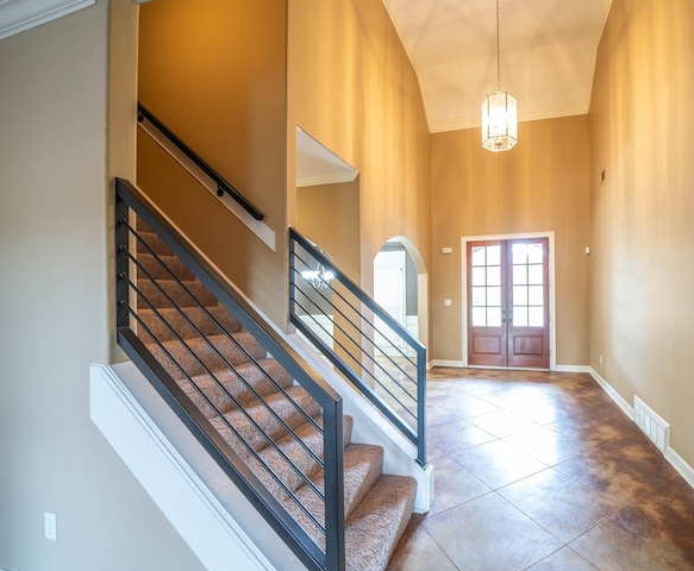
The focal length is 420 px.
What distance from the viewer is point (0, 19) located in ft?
6.00

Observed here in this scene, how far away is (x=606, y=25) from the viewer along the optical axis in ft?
18.1

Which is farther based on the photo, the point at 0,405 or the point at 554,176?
the point at 554,176

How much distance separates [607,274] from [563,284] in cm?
150

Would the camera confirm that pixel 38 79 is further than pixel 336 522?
Yes

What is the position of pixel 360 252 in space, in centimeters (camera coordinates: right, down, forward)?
(13, -33, 424)

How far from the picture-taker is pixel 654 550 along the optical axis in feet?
7.06

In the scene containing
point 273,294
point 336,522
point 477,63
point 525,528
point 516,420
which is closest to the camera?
point 336,522

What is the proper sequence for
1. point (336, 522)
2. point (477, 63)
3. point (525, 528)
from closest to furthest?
point (336, 522)
point (525, 528)
point (477, 63)

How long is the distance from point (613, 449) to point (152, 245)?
13.6 feet

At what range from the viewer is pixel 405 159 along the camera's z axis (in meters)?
6.02

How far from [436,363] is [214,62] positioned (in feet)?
19.8

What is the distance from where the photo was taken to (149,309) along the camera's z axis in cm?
236

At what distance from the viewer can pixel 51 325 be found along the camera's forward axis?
176 cm

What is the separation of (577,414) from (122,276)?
4.68m

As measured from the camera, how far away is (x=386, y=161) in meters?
5.16

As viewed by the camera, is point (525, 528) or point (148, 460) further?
point (525, 528)

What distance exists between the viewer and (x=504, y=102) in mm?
5080

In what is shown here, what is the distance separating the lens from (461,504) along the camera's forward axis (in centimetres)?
261

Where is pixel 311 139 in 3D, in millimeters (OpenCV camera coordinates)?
(-284, -1163, 3347)

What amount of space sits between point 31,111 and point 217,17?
1.85 meters

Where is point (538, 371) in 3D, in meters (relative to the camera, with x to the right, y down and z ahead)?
(3.21, 1.45, 6.93)

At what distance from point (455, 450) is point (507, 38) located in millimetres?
5888
